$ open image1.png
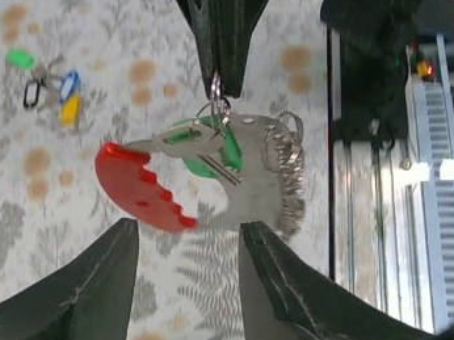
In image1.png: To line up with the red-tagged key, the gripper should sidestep left.
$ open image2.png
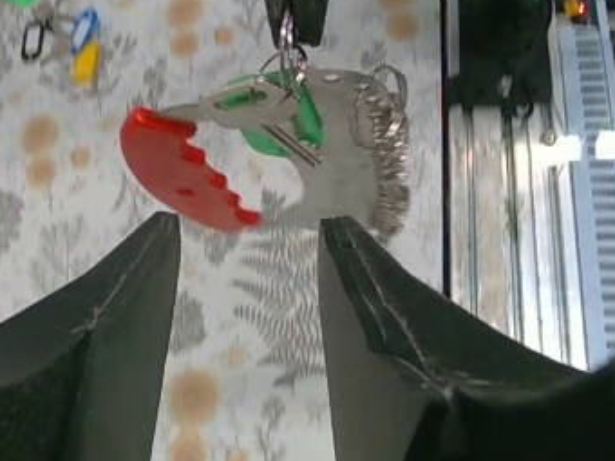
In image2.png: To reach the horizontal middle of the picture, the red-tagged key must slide right.
